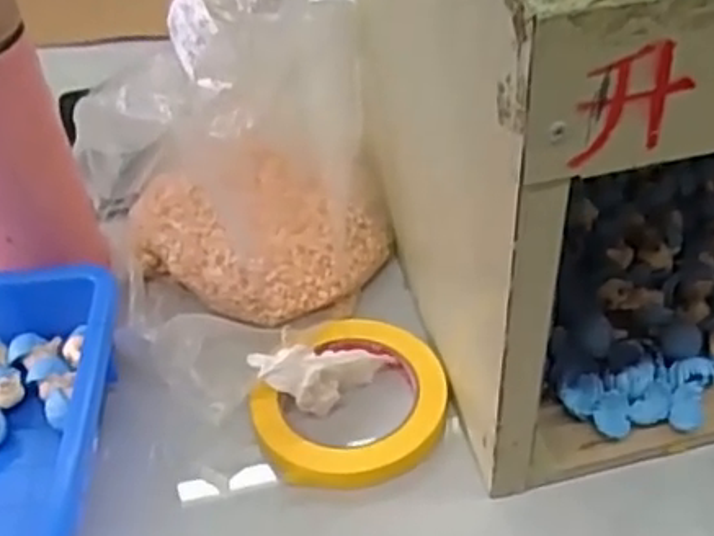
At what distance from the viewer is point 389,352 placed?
55.0cm

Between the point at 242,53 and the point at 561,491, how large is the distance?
29.4 centimetres

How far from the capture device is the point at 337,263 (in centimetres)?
58.1

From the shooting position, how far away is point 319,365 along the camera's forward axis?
1.678ft

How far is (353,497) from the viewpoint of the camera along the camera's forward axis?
1.609 ft

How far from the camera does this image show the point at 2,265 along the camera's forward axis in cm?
55.4

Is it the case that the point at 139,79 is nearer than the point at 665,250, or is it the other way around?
the point at 665,250

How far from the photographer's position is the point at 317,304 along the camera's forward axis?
1.882 feet

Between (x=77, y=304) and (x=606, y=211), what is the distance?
1.114ft

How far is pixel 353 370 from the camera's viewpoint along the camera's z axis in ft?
1.749

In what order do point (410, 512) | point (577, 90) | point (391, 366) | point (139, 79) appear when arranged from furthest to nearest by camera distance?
point (139, 79) → point (391, 366) → point (410, 512) → point (577, 90)

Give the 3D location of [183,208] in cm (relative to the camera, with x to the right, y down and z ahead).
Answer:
(-11.3, -3.9, 61.4)

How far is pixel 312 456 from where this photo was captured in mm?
498

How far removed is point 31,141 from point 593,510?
1.172ft

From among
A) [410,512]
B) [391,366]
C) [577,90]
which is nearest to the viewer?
[577,90]

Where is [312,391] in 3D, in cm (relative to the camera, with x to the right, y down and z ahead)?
(-2.4, 6.9, 51.7)

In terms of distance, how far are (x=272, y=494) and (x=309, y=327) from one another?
0.110 m

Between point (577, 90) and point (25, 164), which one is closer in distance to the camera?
point (577, 90)

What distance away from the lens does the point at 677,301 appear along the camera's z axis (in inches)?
21.42

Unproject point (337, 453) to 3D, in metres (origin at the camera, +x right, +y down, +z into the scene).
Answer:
(-0.010, 0.100, 0.499)

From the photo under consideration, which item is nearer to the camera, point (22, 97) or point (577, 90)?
point (577, 90)

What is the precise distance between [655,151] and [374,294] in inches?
11.22

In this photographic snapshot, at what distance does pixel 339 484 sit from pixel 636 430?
16.3 cm
